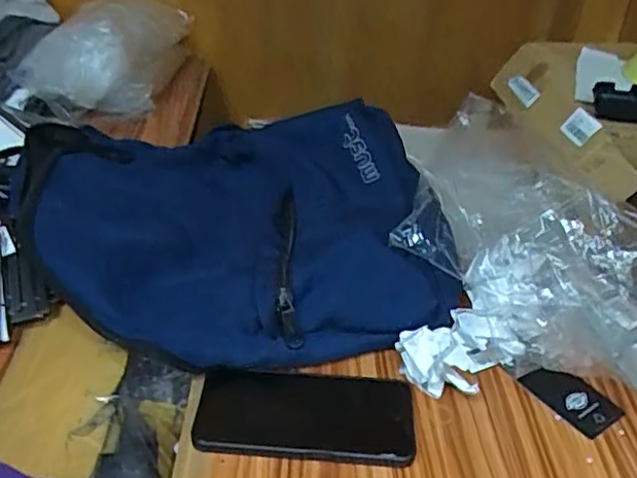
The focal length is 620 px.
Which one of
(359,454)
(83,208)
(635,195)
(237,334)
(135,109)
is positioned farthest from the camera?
(135,109)

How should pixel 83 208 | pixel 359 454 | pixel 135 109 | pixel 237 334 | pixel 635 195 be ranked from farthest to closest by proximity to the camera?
pixel 135 109 → pixel 635 195 → pixel 83 208 → pixel 237 334 → pixel 359 454

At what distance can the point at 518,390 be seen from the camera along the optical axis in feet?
1.780

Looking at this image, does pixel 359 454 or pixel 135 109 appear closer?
pixel 359 454

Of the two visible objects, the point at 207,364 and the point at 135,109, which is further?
the point at 135,109

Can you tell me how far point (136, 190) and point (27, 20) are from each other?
0.569m

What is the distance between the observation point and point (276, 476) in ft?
1.509

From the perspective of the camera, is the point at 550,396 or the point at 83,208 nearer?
the point at 550,396

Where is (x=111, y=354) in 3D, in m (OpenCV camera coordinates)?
(-0.182, 0.102, 0.542)

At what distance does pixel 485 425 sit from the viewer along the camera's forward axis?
0.507 meters

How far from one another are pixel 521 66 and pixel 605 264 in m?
0.472

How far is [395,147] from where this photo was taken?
0.698m

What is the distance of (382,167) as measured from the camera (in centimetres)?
67.8

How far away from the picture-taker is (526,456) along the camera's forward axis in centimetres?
48.6

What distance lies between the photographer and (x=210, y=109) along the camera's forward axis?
102.0 cm

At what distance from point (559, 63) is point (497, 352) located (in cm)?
42.6

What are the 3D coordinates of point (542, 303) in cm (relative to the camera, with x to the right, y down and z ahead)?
(19.3, 5.6, 54.0)

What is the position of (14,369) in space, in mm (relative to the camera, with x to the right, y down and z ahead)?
(-262, 113, 530)

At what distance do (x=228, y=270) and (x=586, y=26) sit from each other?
781mm

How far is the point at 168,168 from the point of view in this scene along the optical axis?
70.2 cm

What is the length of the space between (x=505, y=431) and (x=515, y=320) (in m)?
0.095

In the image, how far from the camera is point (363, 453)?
472 millimetres

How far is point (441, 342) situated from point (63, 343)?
13.14 inches
